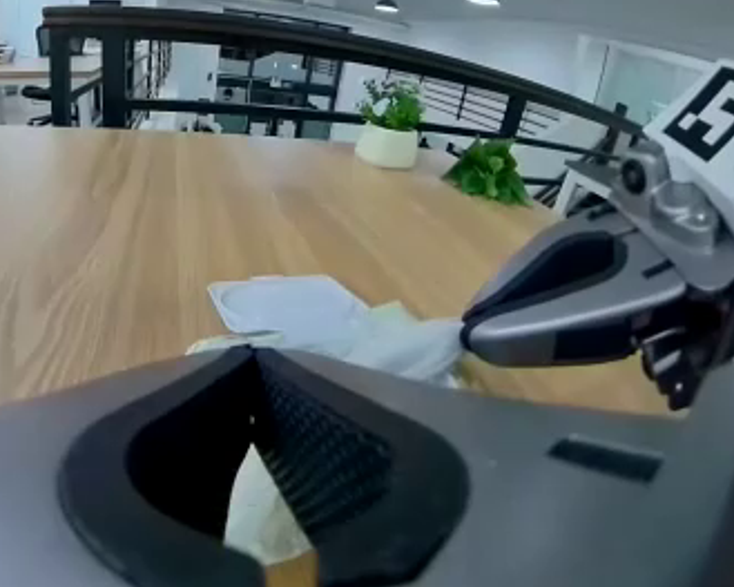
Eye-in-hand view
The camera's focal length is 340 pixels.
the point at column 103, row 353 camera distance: 7.4 in.
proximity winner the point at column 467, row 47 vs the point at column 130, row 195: The point at column 130, row 195.
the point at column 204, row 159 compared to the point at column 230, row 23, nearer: The point at column 204, row 159.
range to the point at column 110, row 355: 7.4 in.
